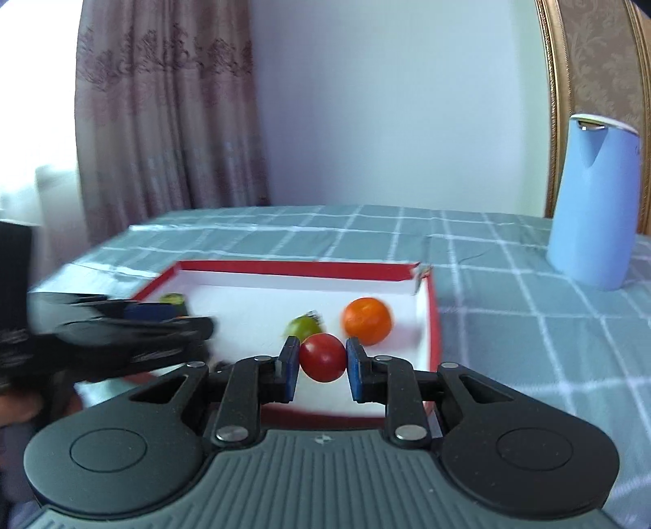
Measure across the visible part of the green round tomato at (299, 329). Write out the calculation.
True span: about 2.9 cm
Opposite edges: (287, 335), (319, 320)
Span in the image = sqrt((319 - 287)^2 + (335 - 320)^2) = 35 px
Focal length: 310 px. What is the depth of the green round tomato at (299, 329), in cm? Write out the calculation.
Depth = focal length * true span / span in the image = 310 * 2.9 / 35 = 25.7 cm
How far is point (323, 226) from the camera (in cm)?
55.5
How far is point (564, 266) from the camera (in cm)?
33.4
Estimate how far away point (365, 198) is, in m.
1.210
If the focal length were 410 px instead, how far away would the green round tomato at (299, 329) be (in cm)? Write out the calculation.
Depth = focal length * true span / span in the image = 410 * 2.9 / 35 = 34.0 cm
